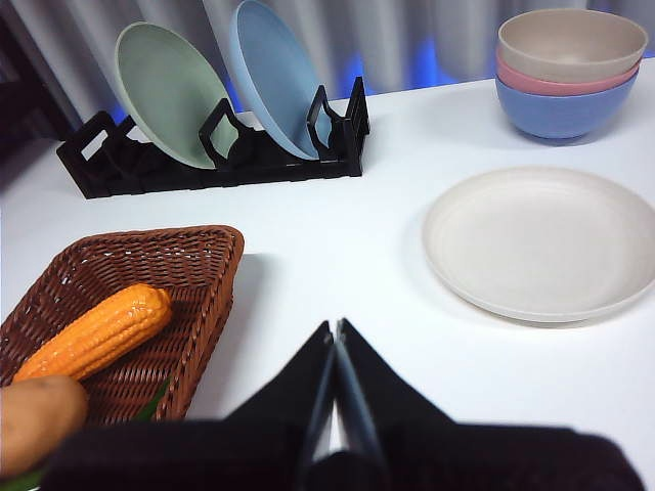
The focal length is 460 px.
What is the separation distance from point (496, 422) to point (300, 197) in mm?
349

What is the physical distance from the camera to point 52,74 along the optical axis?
0.796 m

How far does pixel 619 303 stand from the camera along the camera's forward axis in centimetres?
33.9

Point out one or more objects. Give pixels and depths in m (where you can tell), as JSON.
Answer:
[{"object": "potato", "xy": [31, 414], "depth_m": 0.309}, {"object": "black dish rack", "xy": [235, 174], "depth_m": 0.616}, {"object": "cucumber", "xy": [154, 399]}, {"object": "corn", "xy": [97, 332], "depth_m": 0.377}, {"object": "basket", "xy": [154, 239], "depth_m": 0.453}, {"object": "white plate", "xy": [541, 247], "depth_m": 0.425}]

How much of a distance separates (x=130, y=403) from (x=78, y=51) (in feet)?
2.162

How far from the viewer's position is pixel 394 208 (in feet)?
1.721

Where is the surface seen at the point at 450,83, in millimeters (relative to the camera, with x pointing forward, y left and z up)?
(734, -183, 256)

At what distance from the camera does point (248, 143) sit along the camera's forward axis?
662 millimetres

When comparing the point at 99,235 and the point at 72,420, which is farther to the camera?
the point at 99,235

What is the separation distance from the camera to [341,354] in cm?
10.7

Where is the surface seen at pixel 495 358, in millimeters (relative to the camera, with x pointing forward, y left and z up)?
(357, -124, -88)

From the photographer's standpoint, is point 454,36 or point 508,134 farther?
point 454,36

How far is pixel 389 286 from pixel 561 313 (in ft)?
0.485

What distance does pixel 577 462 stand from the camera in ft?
0.174

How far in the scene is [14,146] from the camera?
87.8 cm

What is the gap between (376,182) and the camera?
1.867 ft

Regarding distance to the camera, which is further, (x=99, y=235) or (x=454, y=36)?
(x=454, y=36)

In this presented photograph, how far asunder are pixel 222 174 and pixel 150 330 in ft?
0.919
